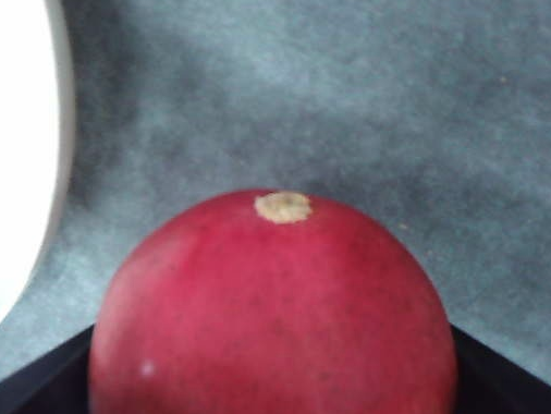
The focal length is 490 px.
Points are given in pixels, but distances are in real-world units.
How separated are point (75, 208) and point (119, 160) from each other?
0.023 m

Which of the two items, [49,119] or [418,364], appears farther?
[49,119]

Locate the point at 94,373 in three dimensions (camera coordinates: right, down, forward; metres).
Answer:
(-0.031, 0.029, 0.084)

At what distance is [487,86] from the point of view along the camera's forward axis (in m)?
0.124

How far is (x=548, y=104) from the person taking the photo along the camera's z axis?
12.2cm

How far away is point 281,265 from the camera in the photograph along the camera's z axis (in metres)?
0.082

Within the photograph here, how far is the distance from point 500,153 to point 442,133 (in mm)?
15

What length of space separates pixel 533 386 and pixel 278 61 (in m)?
0.096

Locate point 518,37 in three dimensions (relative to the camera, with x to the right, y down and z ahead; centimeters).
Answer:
(5.8, -4.0, 12.0)

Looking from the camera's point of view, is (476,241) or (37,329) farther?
(37,329)

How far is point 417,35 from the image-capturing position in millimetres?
125

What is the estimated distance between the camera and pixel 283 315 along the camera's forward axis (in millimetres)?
77

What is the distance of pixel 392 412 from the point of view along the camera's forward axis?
0.249 ft

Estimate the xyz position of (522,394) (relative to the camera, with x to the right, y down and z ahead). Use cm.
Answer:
(4.1, 3.1, 8.3)

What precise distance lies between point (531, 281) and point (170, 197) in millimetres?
104

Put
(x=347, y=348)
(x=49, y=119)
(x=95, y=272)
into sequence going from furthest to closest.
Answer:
1. (x=95, y=272)
2. (x=49, y=119)
3. (x=347, y=348)

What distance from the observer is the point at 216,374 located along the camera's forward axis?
7.3 cm

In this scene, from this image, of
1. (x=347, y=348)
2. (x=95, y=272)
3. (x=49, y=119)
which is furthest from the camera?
(x=95, y=272)

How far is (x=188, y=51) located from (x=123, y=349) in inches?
3.49

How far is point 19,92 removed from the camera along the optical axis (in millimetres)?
146

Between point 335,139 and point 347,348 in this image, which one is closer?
point 347,348

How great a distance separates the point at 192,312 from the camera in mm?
78

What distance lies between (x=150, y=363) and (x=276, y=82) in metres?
0.085
